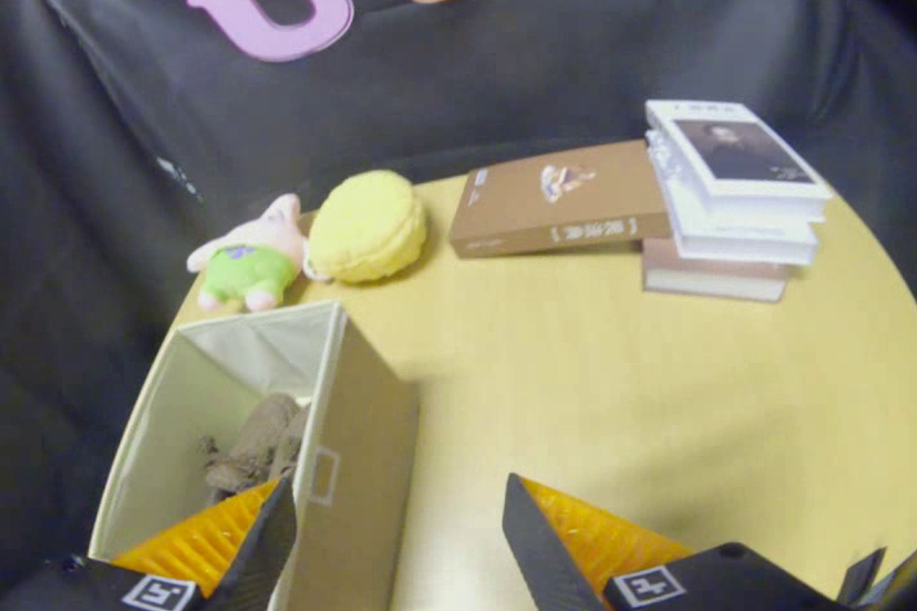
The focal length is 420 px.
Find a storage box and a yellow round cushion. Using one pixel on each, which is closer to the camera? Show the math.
Storage box: at (297, 352), depth ≈ 38.5 cm
Yellow round cushion: at (367, 235), depth ≈ 50.2 cm
Depths: 38.5 < 50.2
Closer to the camera: storage box
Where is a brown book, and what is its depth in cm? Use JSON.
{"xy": [562, 199], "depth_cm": 47.1}
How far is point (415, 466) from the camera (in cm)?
38.6
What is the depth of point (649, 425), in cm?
32.2
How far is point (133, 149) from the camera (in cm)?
79.2
